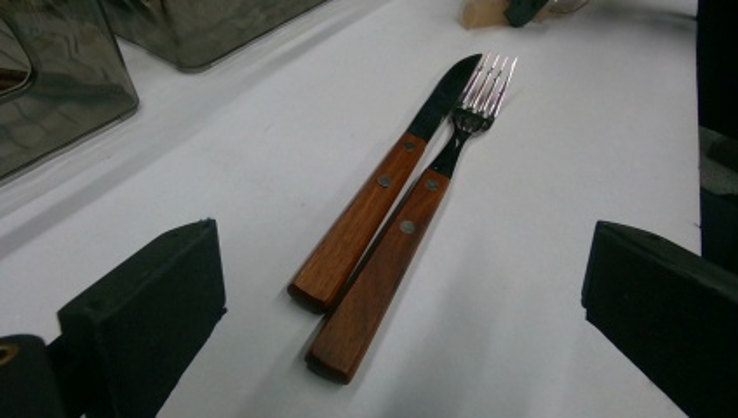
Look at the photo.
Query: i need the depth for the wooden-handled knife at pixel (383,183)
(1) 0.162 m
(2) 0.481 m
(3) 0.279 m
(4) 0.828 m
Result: (1)
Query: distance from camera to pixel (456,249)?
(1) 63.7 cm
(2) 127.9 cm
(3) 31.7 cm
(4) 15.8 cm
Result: (4)
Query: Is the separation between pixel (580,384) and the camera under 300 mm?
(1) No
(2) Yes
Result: (2)
